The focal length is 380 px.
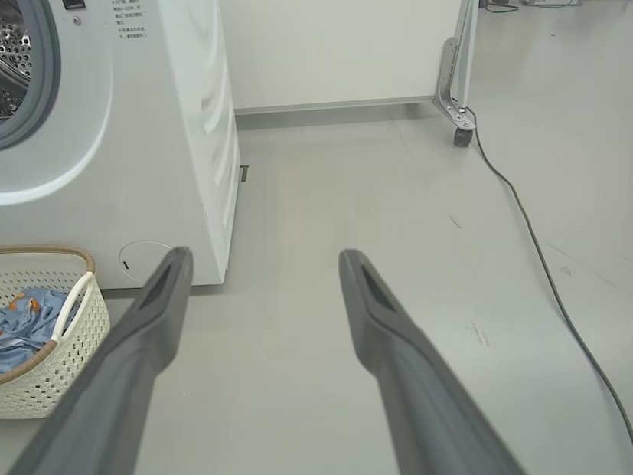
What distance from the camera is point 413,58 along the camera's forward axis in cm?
106.9

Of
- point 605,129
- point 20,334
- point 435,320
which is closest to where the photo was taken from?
point 20,334

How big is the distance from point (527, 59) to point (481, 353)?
4.968ft

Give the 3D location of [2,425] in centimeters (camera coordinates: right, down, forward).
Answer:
(-44.1, 26.7, 44.6)

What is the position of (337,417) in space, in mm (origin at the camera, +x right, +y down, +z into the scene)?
(27, 237, 498)

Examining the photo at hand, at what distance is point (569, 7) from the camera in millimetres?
2434

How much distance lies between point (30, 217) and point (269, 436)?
461mm

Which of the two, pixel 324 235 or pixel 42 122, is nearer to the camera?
pixel 42 122

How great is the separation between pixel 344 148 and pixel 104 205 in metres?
0.726

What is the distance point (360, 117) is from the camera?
1.239m

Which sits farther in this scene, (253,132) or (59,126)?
(253,132)

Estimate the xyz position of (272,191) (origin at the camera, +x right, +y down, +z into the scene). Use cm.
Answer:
(-10.9, -11.4, 91.7)

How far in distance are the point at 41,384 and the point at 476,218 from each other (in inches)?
32.33

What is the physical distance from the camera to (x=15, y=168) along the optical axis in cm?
46.2

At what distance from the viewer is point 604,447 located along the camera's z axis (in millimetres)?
484

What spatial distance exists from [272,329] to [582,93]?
4.434ft

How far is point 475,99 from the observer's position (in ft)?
4.408

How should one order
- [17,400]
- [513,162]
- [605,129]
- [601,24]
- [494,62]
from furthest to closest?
[601,24], [494,62], [605,129], [513,162], [17,400]

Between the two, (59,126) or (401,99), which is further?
(401,99)

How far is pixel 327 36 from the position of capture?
3.265ft

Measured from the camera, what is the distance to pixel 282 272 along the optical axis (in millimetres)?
706

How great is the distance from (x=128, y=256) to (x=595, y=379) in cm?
69.6

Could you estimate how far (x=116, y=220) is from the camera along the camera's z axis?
51.4 centimetres
